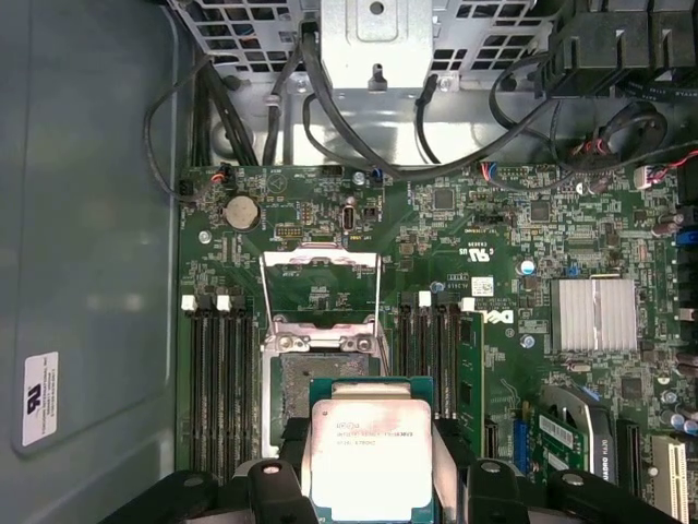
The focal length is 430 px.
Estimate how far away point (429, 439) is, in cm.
15.1
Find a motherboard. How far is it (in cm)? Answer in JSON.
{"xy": [531, 300], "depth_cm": 25.8}
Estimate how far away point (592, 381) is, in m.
0.255
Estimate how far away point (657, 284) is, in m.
0.257
